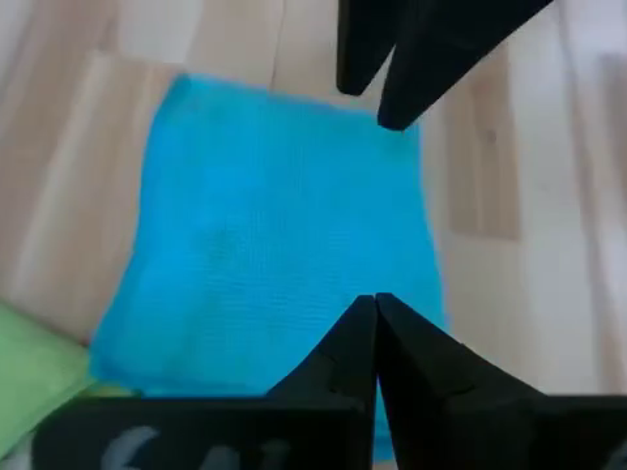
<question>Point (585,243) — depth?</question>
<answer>21.1 cm</answer>
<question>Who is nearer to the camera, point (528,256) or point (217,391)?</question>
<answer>point (217,391)</answer>
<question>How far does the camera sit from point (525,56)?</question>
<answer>25.5 cm</answer>
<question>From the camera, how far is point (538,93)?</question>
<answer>24.5 cm</answer>
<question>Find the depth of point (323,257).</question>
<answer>19.2 cm</answer>
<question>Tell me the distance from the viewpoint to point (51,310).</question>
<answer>17.3 cm</answer>
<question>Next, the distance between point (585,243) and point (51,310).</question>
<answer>25.0 cm</answer>
